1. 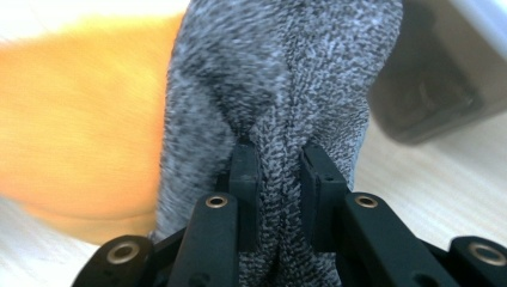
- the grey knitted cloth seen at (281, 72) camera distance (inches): 3.5
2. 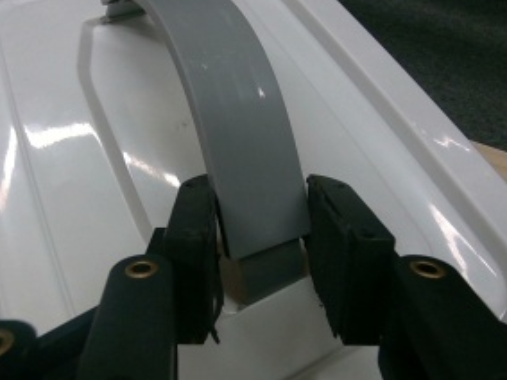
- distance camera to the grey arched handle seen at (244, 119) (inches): 4.3
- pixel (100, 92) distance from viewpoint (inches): 9.1
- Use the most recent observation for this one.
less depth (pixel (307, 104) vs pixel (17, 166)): pixel (17, 166)
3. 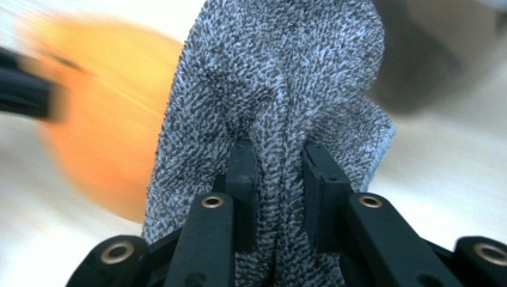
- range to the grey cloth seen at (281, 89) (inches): 3.5
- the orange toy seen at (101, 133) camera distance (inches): 5.4
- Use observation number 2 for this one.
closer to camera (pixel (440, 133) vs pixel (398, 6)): pixel (440, 133)
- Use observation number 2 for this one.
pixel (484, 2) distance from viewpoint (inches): 57.5
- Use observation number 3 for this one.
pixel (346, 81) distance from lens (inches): 3.8
